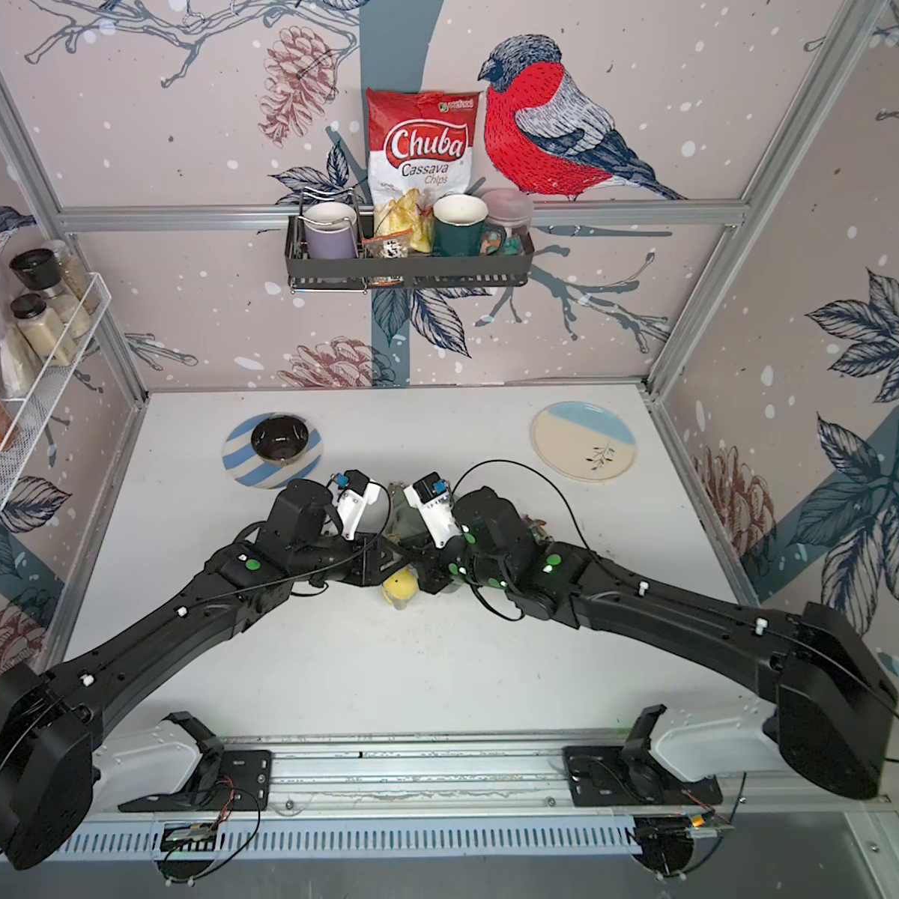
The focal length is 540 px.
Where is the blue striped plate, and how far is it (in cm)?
(264, 450), 109.1 cm
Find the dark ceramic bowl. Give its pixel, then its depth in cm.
(278, 438), 109.5 cm
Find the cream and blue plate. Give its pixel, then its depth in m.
(571, 438), 1.131 m
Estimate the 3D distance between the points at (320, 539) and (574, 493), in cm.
61.6
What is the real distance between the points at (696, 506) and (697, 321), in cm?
37.6
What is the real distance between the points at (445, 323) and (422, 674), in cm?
71.3
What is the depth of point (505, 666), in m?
0.86
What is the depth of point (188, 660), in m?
0.52
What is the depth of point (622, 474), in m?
1.07
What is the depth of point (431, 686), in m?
0.83
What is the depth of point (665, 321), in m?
1.19
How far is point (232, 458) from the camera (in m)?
1.12
